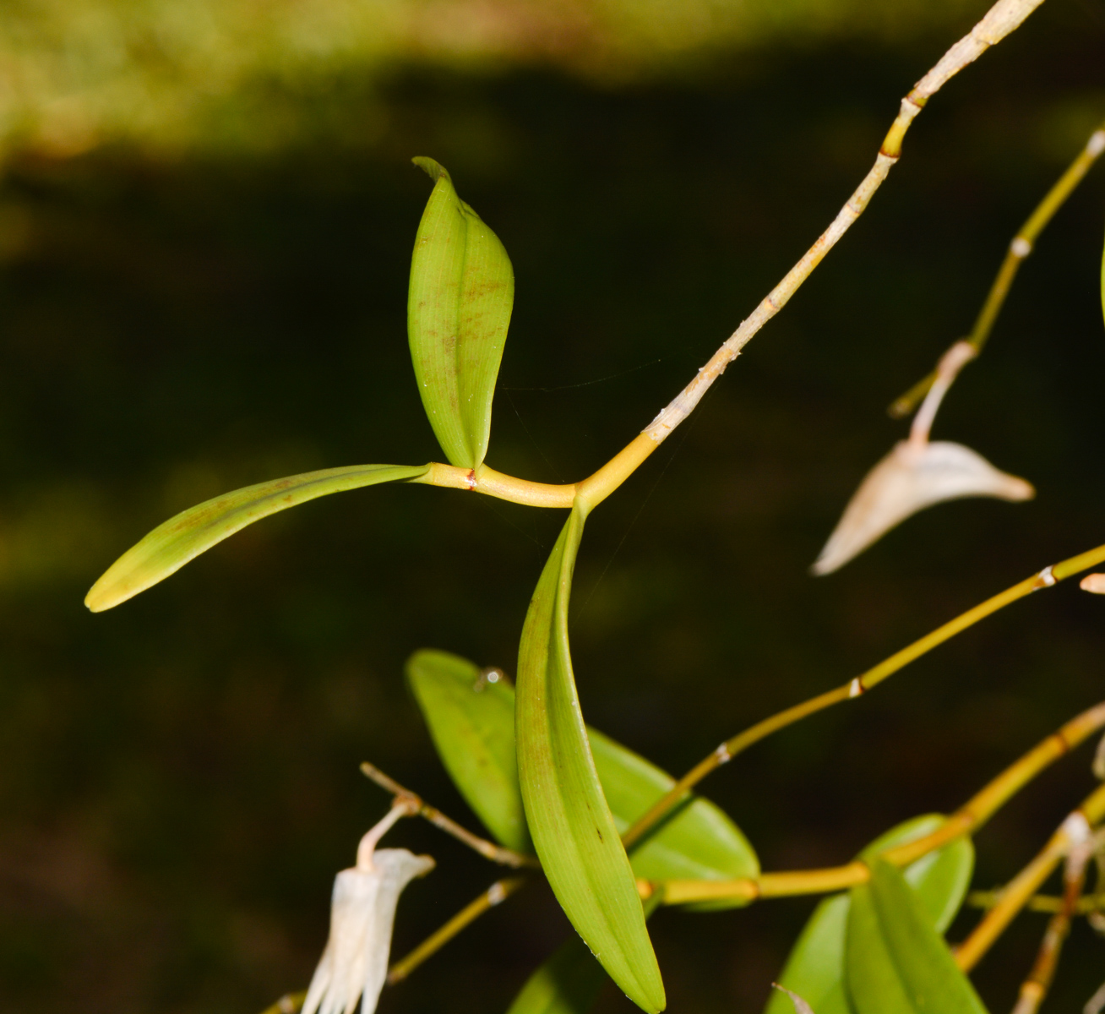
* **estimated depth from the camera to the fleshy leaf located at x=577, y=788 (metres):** 0.249
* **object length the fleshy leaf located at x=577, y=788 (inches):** 2.9
